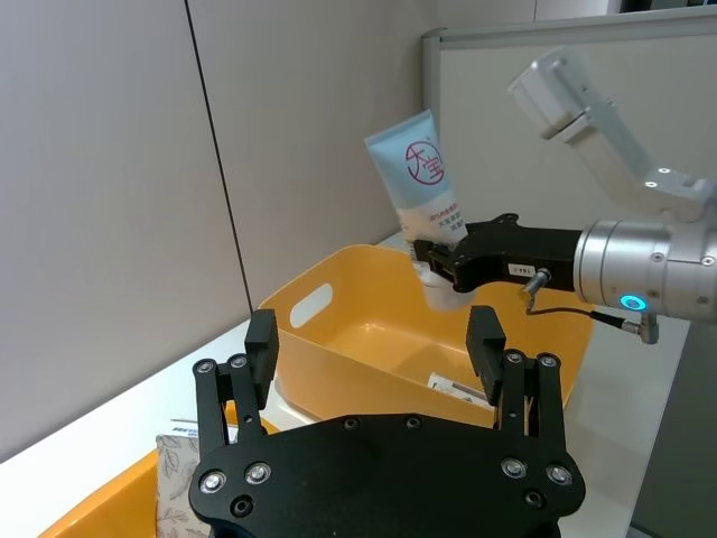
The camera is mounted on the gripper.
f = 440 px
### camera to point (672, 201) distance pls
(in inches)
9.9 inches

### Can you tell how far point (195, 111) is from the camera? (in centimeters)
52.3 centimeters

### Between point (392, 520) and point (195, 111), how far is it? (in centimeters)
52.5 centimeters

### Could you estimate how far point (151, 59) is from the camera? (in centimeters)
46.5 centimeters

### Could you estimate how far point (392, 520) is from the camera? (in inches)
4.2 inches

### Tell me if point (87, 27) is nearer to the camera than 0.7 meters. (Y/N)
Y

